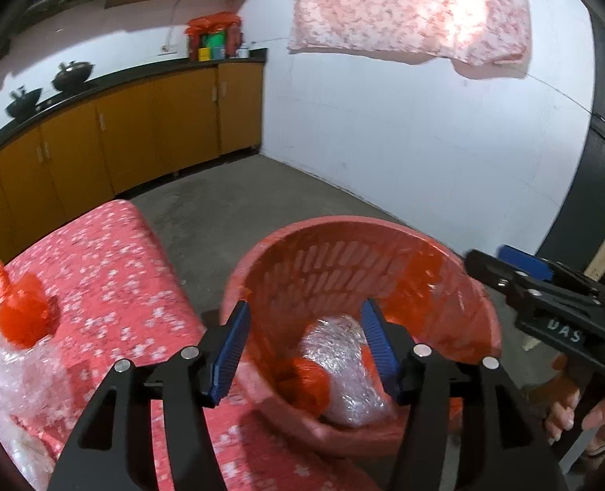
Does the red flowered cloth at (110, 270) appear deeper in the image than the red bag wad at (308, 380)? No.
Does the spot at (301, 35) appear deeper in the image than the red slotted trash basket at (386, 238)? Yes.
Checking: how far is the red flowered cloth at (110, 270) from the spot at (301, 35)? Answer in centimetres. Approx. 153.4 centimetres.
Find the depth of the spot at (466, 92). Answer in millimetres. Approx. 680 millimetres.
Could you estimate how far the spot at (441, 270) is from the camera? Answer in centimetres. Approx. 27.7 centimetres.
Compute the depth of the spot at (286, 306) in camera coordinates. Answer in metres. Approx. 0.334 metres.
